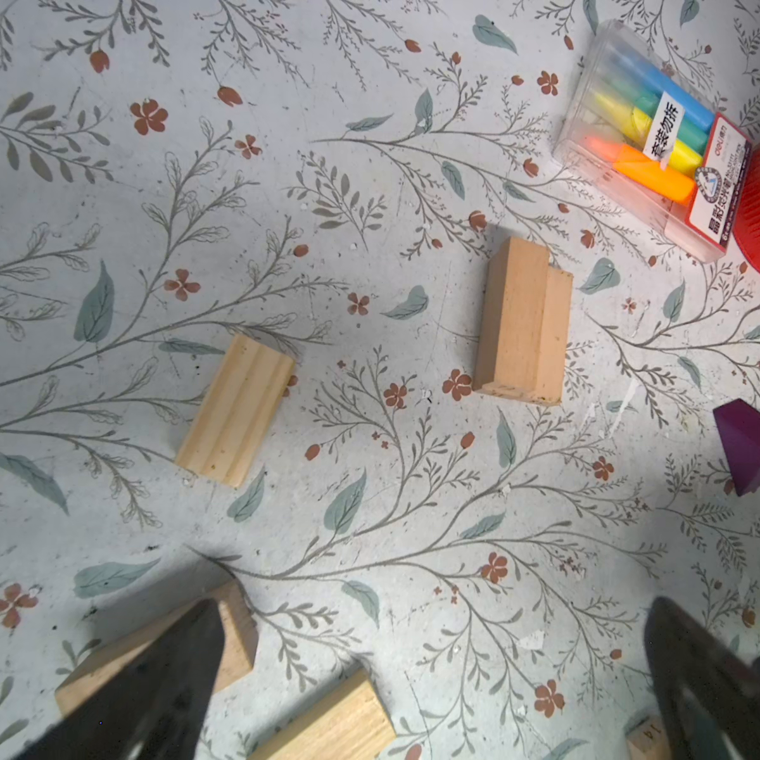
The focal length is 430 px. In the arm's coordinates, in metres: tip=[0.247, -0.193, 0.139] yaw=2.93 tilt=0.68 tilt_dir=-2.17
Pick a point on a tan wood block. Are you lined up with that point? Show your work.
Tan wood block: pixel (346, 729)
Where the gripper would land if lowered vertically: (353, 530)
Error right in the image: about -0.002 m
Error up in the image: about -0.079 m
Image right, in the arm's axes = (cos(yaw), sin(yaw)) = (cos(2.93), sin(2.93)) = (-0.978, 0.210)
Image up, in the arm's axes = (-sin(yaw), cos(yaw)) = (-0.210, -0.978)
Move = error right * image right + error up * image up = -0.002 * (-0.978, 0.210) + (-0.079) * (-0.210, -0.978) = (0.019, 0.077) m
New position = tip + move = (0.247, -0.193) + (0.019, 0.077) = (0.266, -0.116) m
Distance to move = sqrt(0.019^2 + 0.077^2) = 0.079 m
Lined up (within 0.02 m)? 0.079 >= 0.02, so no
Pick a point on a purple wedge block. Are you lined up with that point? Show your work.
Purple wedge block: pixel (759, 444)
Where the gripper would land if lowered vertically: (353, 530)
Error right in the image: about 0.249 m
Error up in the image: about 0.040 m
Image right, in the arm's axes = (cos(yaw), sin(yaw)) = (cos(2.93), sin(2.93)) = (-0.978, 0.210)
Image up, in the arm's axes = (-sin(yaw), cos(yaw)) = (-0.210, -0.978)
Move = error right * image right + error up * image up = 0.249 * (-0.978, 0.210) + 0.040 * (-0.210, -0.978) = (-0.252, 0.013) m
New position = tip + move = (0.247, -0.193) + (-0.252, 0.013) = (-0.005, -0.180) m
Distance to move = sqrt((-0.252)^2 + 0.013^2) = 0.252 m
Lined up (within 0.02 m)? 0.252 >= 0.02, so no
